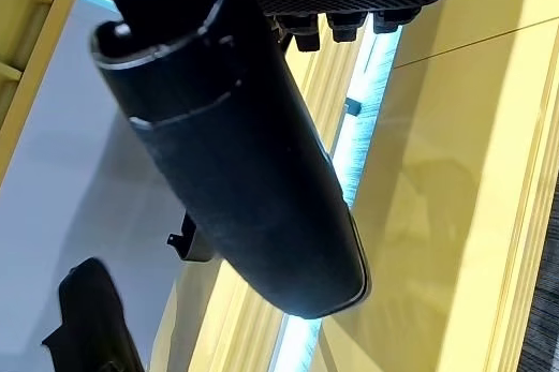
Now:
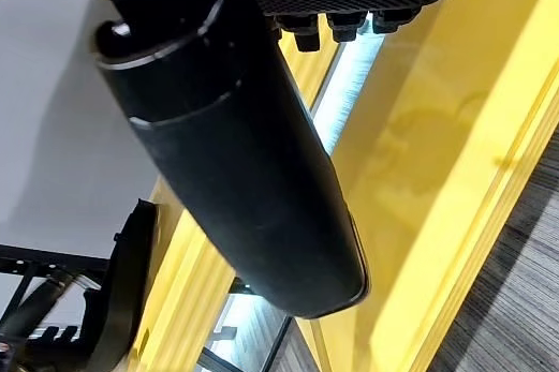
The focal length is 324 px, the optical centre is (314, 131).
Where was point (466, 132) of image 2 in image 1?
[473, 196]
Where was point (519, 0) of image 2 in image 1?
[491, 71]
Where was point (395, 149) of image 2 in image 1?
[408, 222]
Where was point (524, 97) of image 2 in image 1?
[518, 155]
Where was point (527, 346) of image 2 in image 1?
out of view
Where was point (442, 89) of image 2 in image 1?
[441, 157]
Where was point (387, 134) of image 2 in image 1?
[397, 208]
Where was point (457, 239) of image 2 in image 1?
[491, 312]
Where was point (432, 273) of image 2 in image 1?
[474, 356]
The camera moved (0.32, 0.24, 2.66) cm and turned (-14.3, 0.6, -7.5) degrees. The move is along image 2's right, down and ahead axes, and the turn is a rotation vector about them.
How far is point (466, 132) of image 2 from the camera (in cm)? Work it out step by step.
Same point in image 1: (473, 196)
Lens distortion: small
Without the rotation = (473, 196) rotated by (14.3, -0.6, 7.5) degrees = (460, 134)
Disparity in x = 460 - 466 = -6 px, too small to triangulate
Depth by eye: about 48.2 cm
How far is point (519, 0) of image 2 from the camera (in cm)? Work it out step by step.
Same point in image 1: (491, 71)
Lens distortion: small
Without the rotation = (491, 71) rotated by (14.3, -0.6, 7.5) degrees = (511, 8)
Disparity in x = 511 - 519 = -8 px, too small to triangulate
Depth by eye: about 50.3 cm
